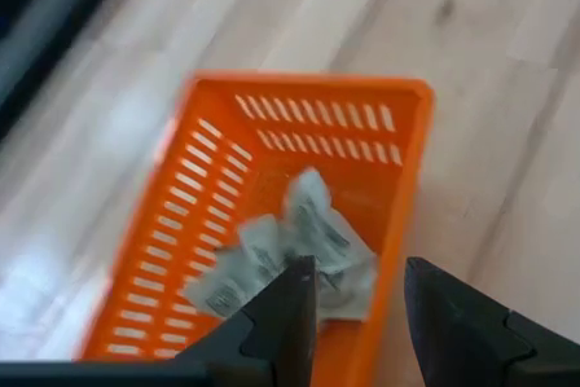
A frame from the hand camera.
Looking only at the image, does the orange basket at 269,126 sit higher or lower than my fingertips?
In the image, the orange basket at 269,126 appears higher than the fingertips.

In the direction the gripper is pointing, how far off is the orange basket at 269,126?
I'd say 0.106 meters.

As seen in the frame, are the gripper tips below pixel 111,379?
No.

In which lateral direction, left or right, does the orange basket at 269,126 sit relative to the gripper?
It's left for the orange basket at 269,126.

